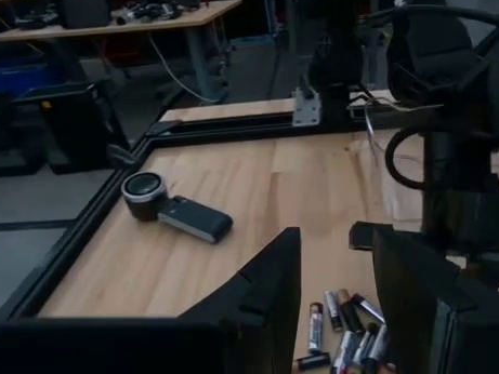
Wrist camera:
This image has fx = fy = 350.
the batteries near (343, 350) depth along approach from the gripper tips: 14.6 cm.
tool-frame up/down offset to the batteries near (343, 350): Down 19.3 cm.
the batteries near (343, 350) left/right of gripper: Right.
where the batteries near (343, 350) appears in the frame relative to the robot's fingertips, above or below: Below.
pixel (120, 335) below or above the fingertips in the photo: Below.
